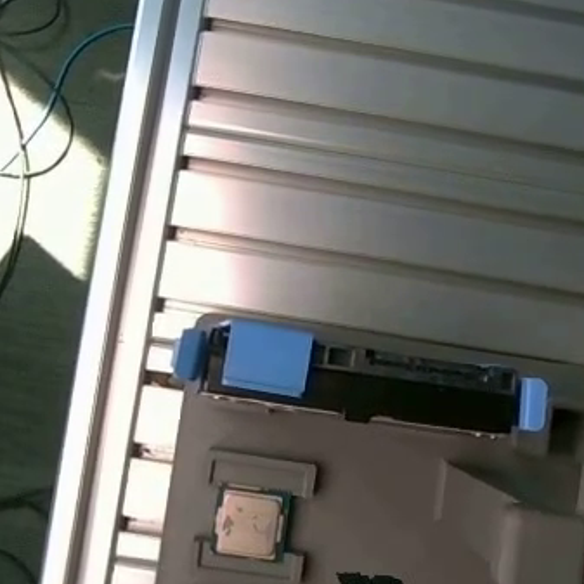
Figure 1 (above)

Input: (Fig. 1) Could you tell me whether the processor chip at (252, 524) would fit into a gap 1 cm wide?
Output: nope
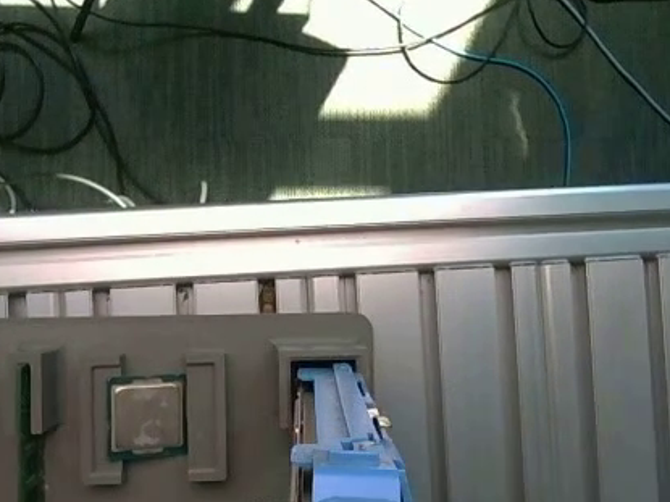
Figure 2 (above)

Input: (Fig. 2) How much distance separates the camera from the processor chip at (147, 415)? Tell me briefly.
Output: The processor chip at (147, 415) sits about 29.1 cm away.
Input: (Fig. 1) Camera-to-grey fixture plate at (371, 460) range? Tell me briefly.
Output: 36.6 cm, roughly.
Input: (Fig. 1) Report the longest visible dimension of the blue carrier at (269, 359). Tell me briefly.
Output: Roughly 11.6 cm.
